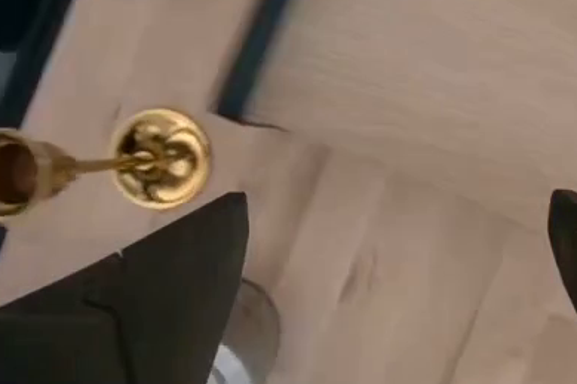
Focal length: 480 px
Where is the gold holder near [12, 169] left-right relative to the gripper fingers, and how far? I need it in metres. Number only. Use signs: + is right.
-0.136

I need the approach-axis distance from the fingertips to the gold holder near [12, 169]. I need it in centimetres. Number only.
6.1

